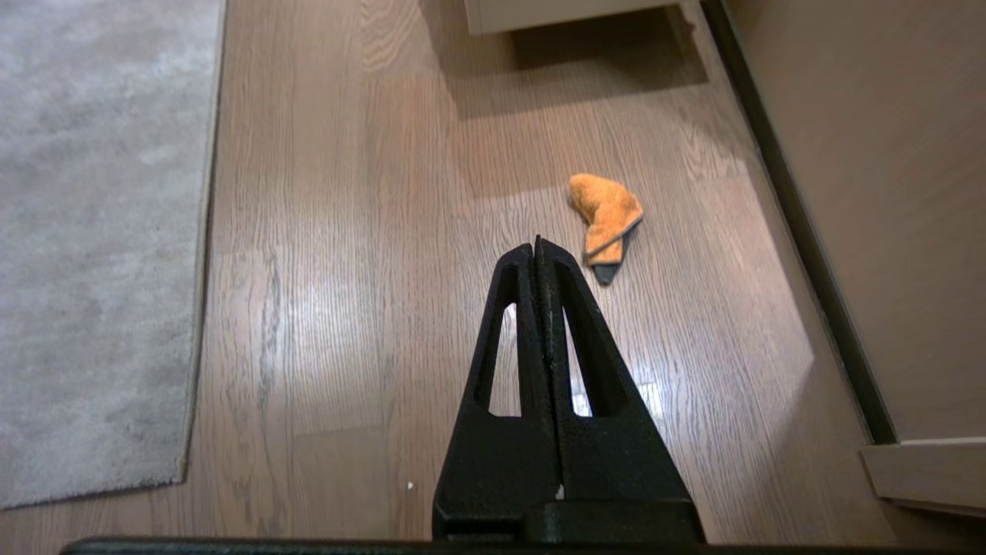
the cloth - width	8.5 centimetres
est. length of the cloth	13.2 centimetres
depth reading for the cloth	70.0 centimetres
